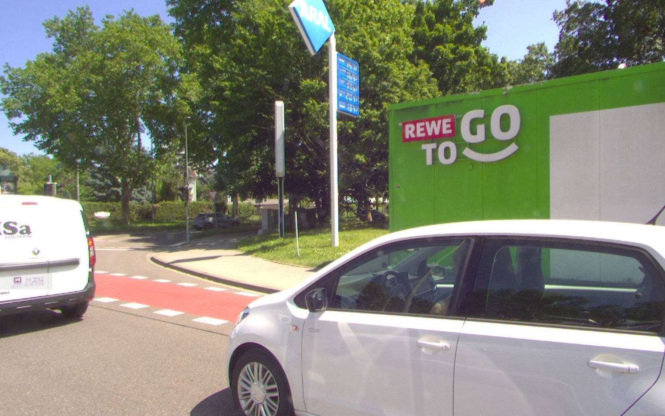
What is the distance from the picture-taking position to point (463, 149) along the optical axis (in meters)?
9.14

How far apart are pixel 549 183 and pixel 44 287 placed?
8459mm

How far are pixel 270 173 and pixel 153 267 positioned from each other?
12.5 metres

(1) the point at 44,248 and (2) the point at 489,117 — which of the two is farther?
(2) the point at 489,117

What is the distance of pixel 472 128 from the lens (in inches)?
354

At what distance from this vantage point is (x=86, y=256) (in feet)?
21.4

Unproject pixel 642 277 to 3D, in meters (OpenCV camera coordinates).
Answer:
(1.72, 0.37, 2.24)

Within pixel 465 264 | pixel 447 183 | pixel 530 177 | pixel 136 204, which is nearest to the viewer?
pixel 465 264

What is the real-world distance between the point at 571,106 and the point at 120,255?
1656cm

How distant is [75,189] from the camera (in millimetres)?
54666

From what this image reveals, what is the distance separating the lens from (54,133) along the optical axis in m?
41.8

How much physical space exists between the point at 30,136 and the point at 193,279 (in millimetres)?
36485

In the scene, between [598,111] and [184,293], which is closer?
[598,111]

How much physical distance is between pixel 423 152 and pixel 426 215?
1.40m

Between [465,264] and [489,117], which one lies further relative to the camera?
[489,117]

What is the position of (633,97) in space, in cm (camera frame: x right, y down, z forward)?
(536, -189, 724)

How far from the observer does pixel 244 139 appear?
21751 millimetres

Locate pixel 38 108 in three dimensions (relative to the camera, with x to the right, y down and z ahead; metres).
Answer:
(-24.06, -7.91, 37.39)

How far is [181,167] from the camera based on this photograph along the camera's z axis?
67.1 m

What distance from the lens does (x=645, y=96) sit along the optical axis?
7148mm

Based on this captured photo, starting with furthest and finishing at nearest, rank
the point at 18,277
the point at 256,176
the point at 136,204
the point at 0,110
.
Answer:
1. the point at 136,204
2. the point at 0,110
3. the point at 256,176
4. the point at 18,277

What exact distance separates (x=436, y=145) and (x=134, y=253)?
14313 mm

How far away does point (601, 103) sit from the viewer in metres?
7.54
